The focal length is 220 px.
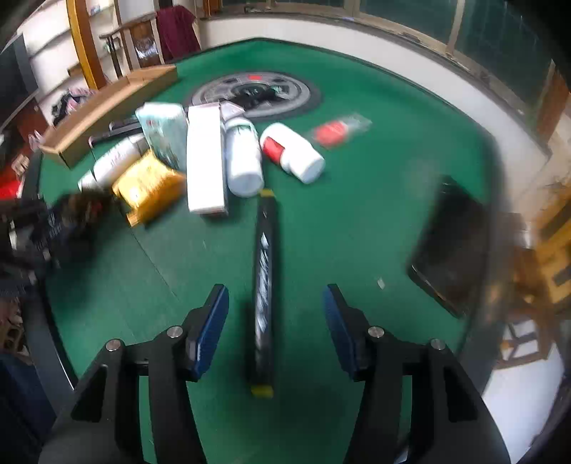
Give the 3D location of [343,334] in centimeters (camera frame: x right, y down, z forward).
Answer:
(2.7, 3.9, 7.9)

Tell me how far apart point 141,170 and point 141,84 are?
0.411m

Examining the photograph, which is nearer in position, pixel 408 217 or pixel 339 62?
pixel 408 217

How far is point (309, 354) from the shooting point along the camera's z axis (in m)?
0.133

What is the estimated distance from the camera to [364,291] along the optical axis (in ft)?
0.499

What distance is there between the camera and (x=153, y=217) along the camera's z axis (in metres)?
0.186

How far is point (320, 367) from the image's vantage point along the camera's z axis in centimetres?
12.8

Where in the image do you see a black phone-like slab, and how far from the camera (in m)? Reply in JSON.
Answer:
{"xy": [453, 246], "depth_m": 0.157}

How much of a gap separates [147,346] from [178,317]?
77 mm

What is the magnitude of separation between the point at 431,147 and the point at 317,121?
7.31 inches

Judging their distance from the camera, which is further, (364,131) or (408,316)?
(364,131)

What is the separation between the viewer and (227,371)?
0.413 feet

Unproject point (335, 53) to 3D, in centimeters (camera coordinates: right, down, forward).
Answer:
(18.1, -55.0, 47.3)

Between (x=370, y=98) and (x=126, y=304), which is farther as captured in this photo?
(x=370, y=98)

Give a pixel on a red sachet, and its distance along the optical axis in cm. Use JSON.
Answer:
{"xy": [338, 132], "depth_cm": 25.2}

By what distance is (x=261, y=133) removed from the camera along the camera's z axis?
0.245 meters

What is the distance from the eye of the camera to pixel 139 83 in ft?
1.218

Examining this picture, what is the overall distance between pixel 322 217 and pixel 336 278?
57 millimetres

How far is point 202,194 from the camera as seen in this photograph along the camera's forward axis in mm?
162
